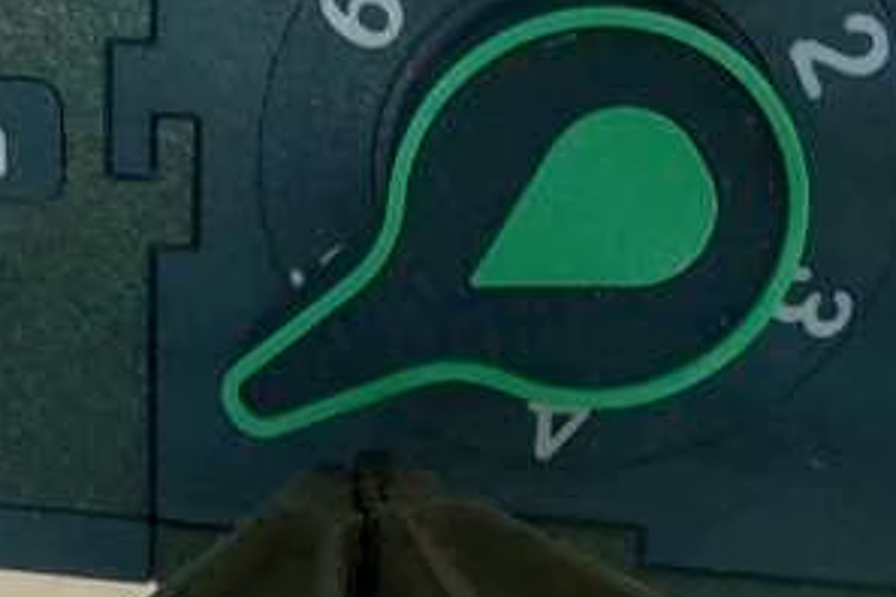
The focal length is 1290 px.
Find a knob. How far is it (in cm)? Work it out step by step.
Pixel: (641, 200)
Opposite edges: (390, 164), (705, 382)
Span in pixels = sqrt((705 - 390)^2 + (382 - 164)^2) = 383 px
Physical span ≈ 3.9 cm
Depth = focal length * physical span / span in pixels = 1290 * 3.9 / 383 = 13.1 cm
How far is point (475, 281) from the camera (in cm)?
13.2
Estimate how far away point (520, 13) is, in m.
0.128
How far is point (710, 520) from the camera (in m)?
0.156
